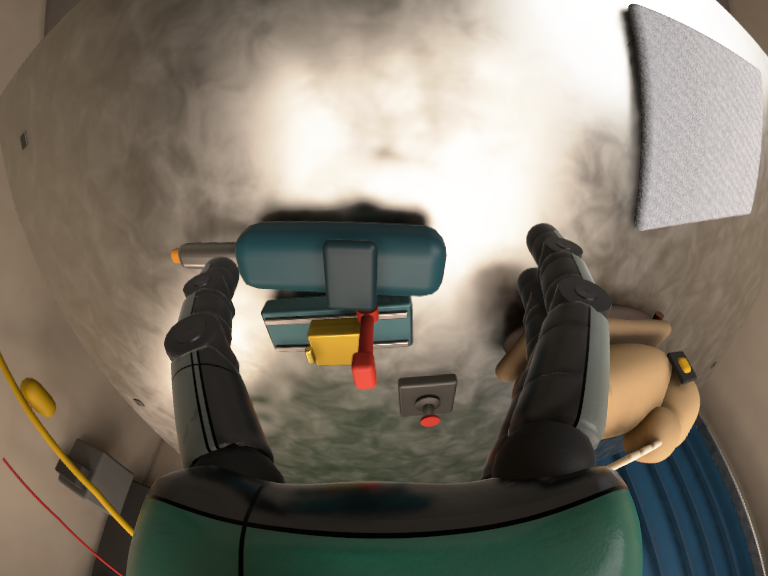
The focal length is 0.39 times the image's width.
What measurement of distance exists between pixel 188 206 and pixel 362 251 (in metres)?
0.198

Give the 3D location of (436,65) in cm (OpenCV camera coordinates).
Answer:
(4.2, -17.8, 18.8)

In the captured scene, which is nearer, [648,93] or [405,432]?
[648,93]

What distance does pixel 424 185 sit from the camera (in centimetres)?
24.6

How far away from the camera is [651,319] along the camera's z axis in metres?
0.304

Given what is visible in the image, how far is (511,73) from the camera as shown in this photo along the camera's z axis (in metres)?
0.187

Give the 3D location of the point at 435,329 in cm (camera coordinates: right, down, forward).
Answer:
(6.0, 4.8, 33.9)

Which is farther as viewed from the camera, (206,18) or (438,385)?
(438,385)

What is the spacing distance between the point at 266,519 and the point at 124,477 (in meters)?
1.829

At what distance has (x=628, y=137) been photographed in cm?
20.4

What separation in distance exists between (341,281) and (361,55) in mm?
182

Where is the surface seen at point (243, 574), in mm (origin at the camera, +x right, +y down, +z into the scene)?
(-15, 30, 18)

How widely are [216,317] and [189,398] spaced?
0.109 ft

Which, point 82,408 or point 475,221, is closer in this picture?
point 475,221

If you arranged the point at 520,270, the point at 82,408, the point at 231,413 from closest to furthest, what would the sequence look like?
1. the point at 231,413
2. the point at 520,270
3. the point at 82,408

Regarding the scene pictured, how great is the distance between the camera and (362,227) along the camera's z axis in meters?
0.230

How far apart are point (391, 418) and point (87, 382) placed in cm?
187.8

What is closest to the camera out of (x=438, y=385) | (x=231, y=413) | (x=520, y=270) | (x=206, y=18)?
(x=231, y=413)

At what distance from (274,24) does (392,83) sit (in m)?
0.115

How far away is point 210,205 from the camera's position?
0.249 metres

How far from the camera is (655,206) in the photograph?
226 mm

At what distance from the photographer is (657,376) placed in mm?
231

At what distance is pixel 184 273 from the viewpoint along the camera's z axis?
292 millimetres
